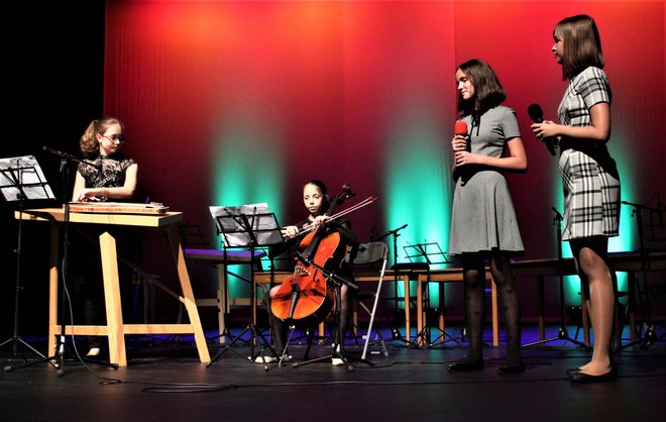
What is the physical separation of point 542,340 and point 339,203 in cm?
222

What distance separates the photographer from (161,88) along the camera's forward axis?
8.74m

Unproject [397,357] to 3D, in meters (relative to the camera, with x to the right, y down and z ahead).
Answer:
(0.39, 0.90, 4.42)

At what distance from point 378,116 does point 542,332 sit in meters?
3.80

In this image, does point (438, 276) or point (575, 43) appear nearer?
point (575, 43)

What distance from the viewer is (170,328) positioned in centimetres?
404

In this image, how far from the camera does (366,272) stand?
239 inches

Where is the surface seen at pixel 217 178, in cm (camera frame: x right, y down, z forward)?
(-140, -40, 877)

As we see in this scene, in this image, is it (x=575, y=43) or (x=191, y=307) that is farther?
(x=191, y=307)

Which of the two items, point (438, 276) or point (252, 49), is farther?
point (252, 49)

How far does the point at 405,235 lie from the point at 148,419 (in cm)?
682

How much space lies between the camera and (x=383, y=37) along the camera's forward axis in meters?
8.90

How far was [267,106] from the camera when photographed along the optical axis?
29.1 ft

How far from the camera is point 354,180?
884 cm

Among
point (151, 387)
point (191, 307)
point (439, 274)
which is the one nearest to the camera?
point (151, 387)

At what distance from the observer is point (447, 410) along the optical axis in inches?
87.7

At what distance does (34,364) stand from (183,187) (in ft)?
16.6

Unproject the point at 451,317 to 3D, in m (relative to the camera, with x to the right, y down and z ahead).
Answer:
(1.46, 1.31, 8.88)

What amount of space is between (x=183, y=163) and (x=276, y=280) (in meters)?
3.38

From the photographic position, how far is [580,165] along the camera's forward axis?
2.98 metres

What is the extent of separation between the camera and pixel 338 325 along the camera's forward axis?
389cm

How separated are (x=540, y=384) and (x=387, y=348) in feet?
8.39

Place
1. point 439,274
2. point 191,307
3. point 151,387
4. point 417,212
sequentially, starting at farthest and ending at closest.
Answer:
point 417,212 > point 439,274 > point 191,307 > point 151,387
